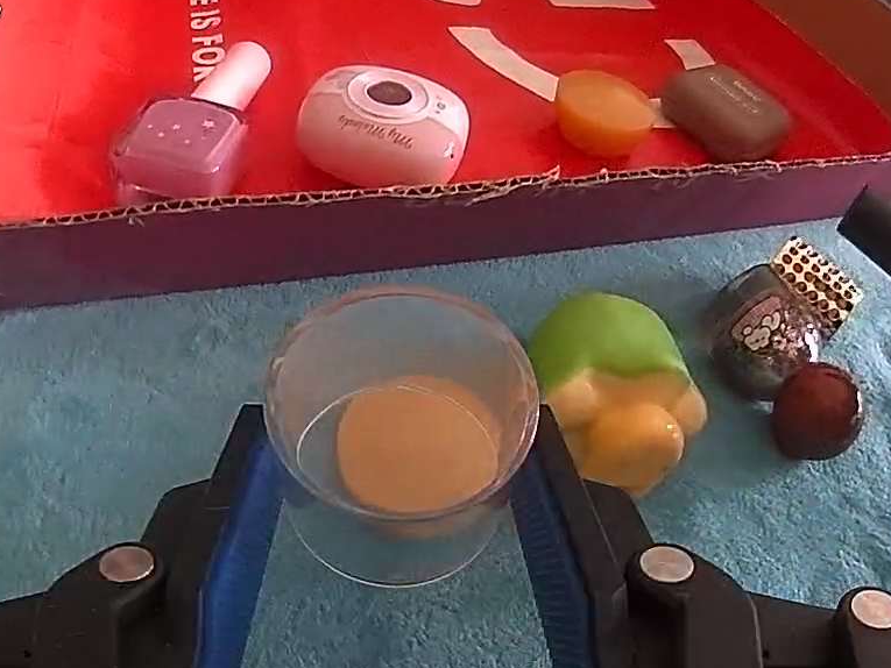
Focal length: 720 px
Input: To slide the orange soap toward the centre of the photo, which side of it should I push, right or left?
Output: Right
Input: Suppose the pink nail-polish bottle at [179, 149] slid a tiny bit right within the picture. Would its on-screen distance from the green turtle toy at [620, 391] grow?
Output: No
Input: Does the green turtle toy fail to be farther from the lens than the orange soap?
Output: Yes
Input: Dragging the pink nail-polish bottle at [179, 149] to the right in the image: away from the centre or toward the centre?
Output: Toward the centre
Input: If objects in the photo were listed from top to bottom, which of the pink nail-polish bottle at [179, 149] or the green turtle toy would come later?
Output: The green turtle toy
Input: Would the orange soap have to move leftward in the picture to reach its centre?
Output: Yes
